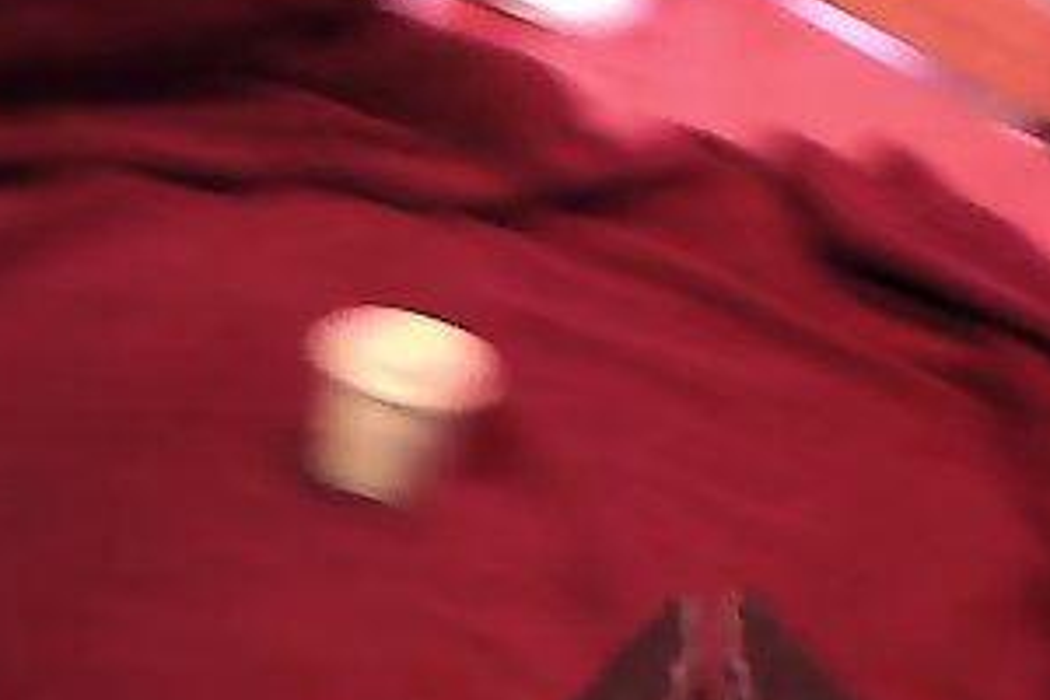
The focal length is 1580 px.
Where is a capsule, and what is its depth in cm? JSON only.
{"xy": [397, 400], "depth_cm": 38.5}
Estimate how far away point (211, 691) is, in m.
0.335
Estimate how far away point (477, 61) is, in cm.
56.8
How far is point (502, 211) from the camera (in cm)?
55.2
